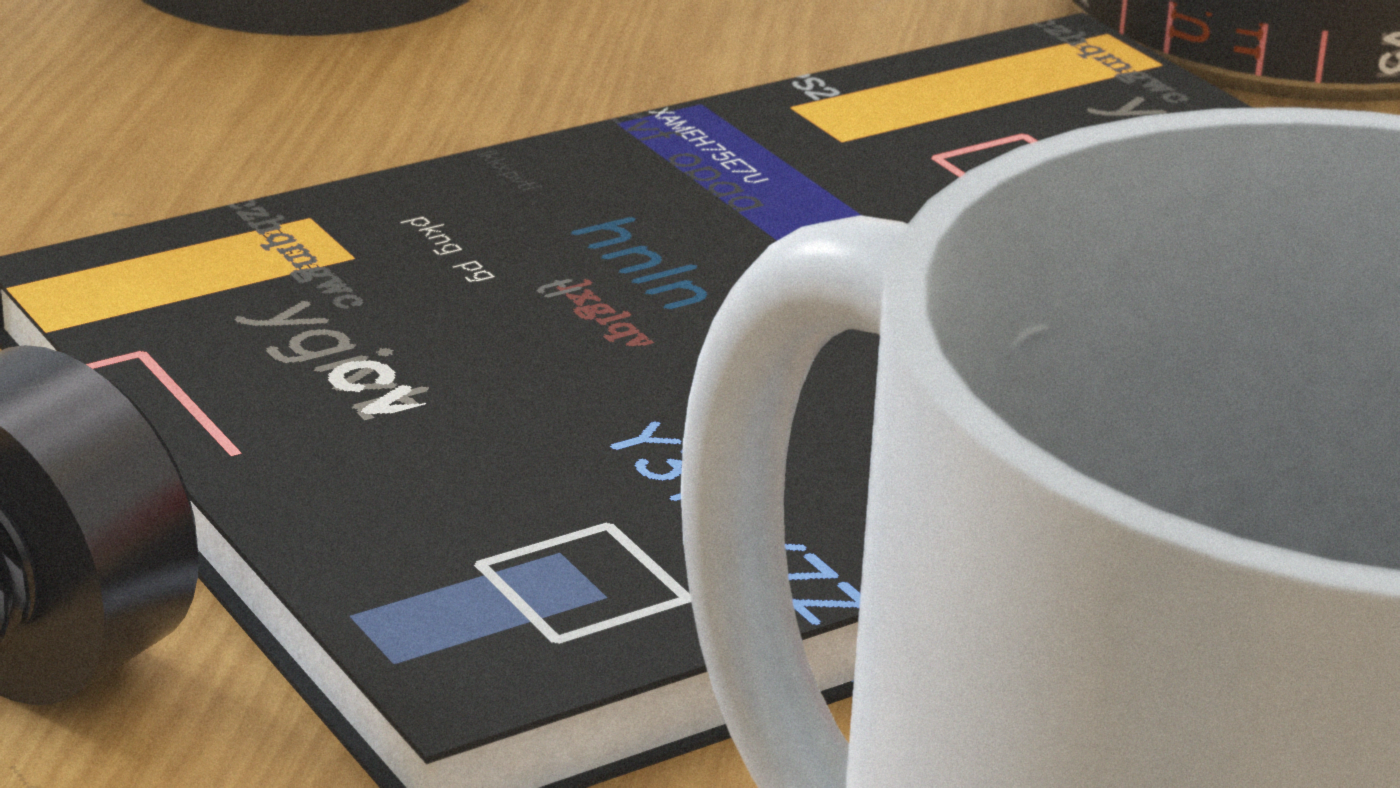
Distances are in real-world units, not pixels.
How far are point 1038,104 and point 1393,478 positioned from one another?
0.212 metres

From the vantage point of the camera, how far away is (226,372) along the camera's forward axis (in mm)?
398

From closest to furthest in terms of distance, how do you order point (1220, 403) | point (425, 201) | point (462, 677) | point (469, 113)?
point (1220, 403)
point (462, 677)
point (425, 201)
point (469, 113)

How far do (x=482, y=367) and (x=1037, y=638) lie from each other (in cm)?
19.7

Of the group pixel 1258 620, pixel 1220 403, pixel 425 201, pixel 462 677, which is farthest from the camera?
pixel 425 201

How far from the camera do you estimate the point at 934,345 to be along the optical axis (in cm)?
22.4

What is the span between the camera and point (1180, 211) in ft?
0.861

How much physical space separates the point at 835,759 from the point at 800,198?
163 mm

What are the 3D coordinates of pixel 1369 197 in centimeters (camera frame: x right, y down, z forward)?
(5.7, -1.7, 26.3)

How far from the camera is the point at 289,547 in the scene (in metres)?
0.363

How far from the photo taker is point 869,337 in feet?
1.355

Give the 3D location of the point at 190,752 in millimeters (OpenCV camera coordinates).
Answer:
(-57, 40, 347)

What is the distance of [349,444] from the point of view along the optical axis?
1.260ft

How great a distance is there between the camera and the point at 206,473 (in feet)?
1.236

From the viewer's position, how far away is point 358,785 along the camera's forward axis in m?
0.343

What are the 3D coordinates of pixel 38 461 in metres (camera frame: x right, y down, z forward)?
(-0.071, 0.007, 0.333)

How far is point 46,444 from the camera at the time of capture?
33.5 cm

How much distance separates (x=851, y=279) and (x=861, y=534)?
0.349 feet

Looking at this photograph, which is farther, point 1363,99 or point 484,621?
point 1363,99

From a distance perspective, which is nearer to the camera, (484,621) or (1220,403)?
(1220,403)

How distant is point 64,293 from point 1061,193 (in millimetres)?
197

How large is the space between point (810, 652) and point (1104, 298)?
102mm

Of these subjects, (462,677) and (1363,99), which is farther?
(1363,99)
